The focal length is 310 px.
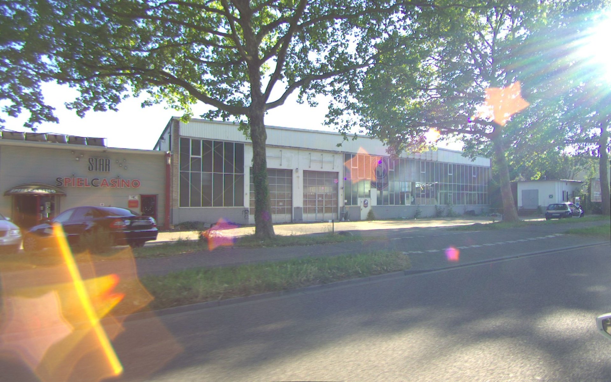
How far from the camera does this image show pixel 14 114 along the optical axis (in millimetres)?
9771

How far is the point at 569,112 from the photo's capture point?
21.8m

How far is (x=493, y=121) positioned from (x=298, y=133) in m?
15.0

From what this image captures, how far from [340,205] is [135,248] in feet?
74.6

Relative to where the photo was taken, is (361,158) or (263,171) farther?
(361,158)

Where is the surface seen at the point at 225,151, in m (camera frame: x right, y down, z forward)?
(-7.31, -3.58, 27.86)

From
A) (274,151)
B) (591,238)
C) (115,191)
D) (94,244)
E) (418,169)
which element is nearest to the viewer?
(94,244)

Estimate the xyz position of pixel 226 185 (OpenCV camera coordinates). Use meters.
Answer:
(-6.40, -0.60, 24.48)

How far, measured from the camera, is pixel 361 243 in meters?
9.92

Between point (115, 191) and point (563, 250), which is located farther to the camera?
point (115, 191)

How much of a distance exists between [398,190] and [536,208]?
1691cm

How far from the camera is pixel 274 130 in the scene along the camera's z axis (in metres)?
26.5

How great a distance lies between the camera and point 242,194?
25090 mm

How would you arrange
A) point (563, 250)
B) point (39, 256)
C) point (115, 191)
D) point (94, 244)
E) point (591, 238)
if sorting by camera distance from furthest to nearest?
point (115, 191) → point (591, 238) → point (563, 250) → point (94, 244) → point (39, 256)

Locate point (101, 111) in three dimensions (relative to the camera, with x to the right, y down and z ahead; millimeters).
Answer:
(-7328, -2811, 11159)

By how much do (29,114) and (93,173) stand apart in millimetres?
10780

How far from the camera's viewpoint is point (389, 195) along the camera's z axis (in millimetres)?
33617

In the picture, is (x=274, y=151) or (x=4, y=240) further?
(x=274, y=151)

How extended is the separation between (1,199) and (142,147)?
25.6ft

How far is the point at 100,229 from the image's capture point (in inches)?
344

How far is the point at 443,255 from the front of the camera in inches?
337

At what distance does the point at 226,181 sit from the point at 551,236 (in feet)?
66.1

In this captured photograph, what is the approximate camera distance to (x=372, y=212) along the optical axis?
32.0 metres
